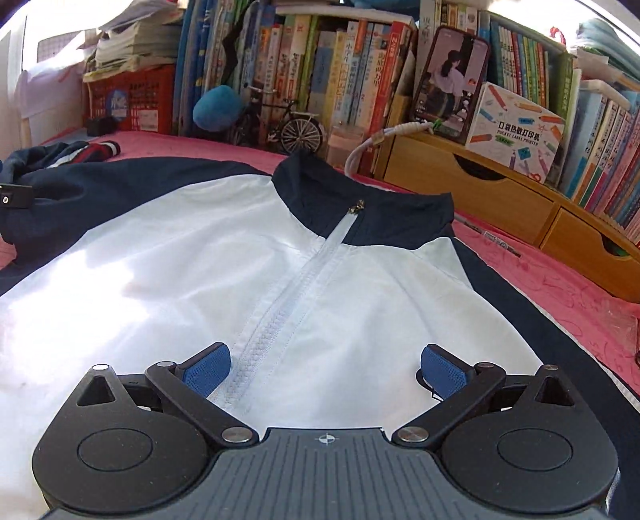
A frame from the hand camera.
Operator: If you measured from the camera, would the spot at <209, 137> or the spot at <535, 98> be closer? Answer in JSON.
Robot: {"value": "spot at <535, 98>"}
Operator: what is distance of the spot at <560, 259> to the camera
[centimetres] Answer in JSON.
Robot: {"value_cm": 32.6}
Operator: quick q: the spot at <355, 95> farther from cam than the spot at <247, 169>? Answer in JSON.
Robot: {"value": true}
